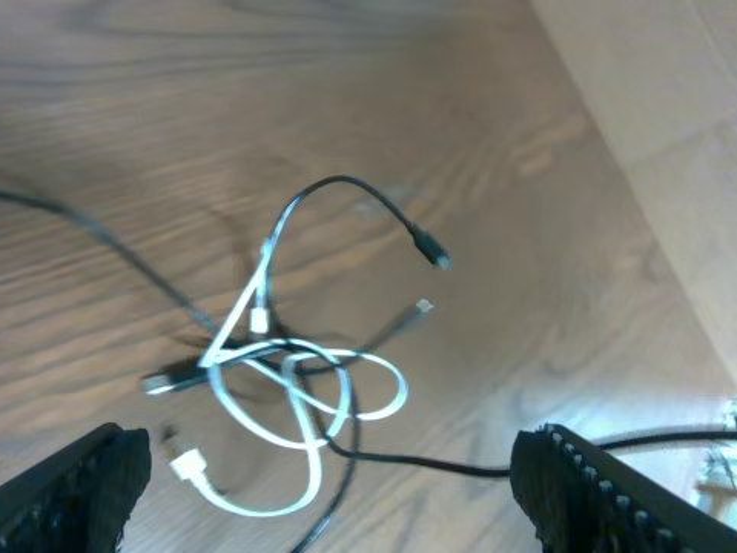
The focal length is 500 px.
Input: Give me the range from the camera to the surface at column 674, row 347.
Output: Its depth is about 741 mm.
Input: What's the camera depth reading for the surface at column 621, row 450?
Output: That's 582 mm.
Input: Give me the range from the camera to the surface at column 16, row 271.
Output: Its depth is about 269 mm.
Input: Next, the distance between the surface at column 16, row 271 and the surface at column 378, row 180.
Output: Around 303 mm, point to point.
